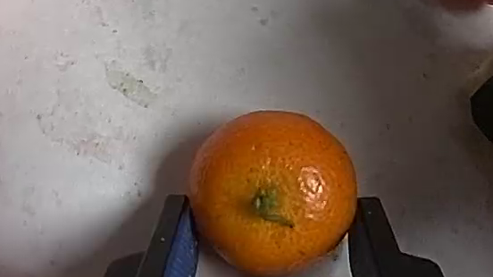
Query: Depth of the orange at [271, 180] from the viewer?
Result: Approximately 10.4 cm.
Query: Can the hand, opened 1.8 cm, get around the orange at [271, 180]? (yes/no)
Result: No.
